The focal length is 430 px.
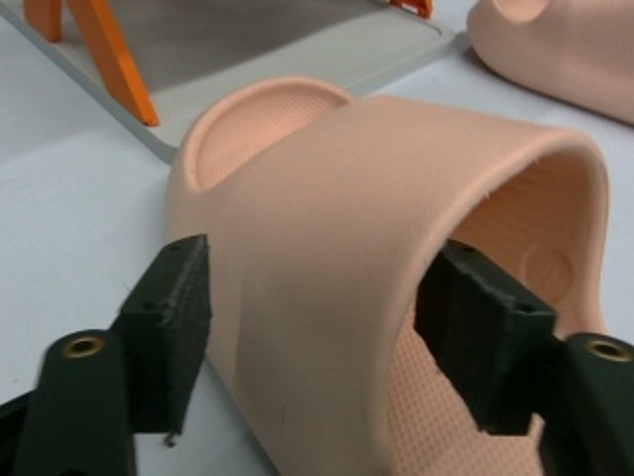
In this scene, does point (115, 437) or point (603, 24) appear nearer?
point (115, 437)

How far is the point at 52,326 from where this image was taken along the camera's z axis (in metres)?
0.139

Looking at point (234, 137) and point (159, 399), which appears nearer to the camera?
point (159, 399)

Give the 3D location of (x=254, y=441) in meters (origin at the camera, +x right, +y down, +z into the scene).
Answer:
(-0.019, 0.061, 0.127)

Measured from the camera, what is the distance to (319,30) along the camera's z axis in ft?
0.991

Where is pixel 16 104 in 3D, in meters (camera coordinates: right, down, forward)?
(-0.162, -0.073, 0.217)

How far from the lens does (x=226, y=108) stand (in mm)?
175

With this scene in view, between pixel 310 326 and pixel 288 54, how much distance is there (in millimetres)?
231

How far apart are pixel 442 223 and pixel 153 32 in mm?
269

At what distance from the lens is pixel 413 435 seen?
0.364 feet

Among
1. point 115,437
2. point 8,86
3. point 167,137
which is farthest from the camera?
point 8,86

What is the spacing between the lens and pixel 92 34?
0.191 m

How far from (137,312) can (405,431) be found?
0.255 feet

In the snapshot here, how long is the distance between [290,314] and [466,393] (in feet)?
0.121

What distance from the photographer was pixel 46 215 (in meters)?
0.170

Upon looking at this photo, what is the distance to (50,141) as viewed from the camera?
0.201 m

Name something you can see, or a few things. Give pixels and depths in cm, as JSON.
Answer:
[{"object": "strap", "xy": [333, 229], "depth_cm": 8.8}]

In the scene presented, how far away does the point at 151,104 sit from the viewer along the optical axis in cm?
19.9
